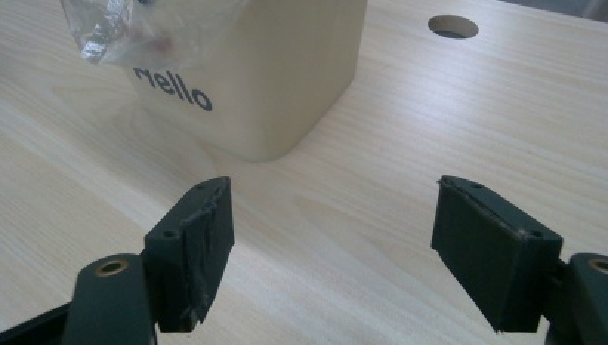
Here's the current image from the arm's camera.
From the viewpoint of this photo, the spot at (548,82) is 267 millimeters away.
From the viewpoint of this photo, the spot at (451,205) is 89 millimeters away.
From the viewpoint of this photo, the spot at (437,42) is 306 millimeters away.
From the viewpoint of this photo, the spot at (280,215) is 195 millimeters away.
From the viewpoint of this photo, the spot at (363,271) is 173 millimeters away.
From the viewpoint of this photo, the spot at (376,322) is 158 millimeters away.
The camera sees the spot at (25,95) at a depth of 272 millimeters.
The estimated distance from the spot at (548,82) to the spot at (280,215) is 252 millimeters.
